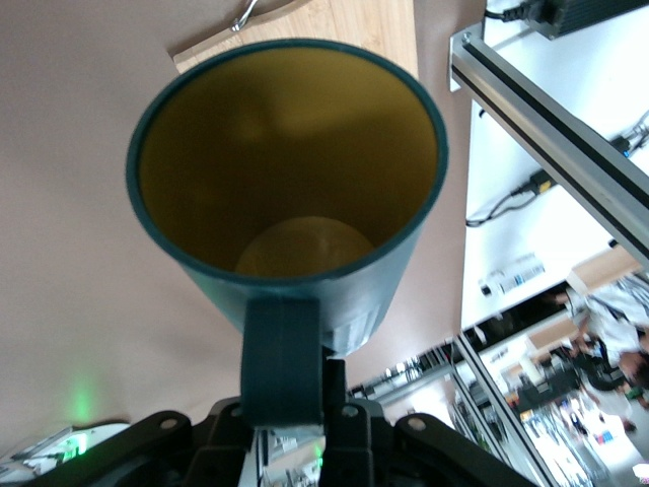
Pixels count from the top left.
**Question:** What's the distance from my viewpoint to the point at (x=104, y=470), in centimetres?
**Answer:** 9.1

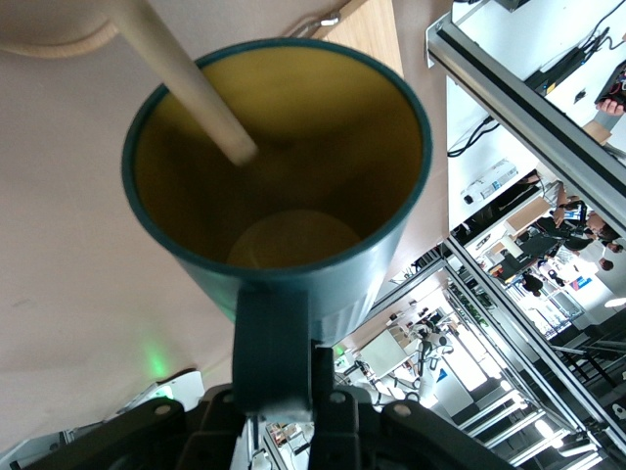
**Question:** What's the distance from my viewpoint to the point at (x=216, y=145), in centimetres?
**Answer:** 12.6

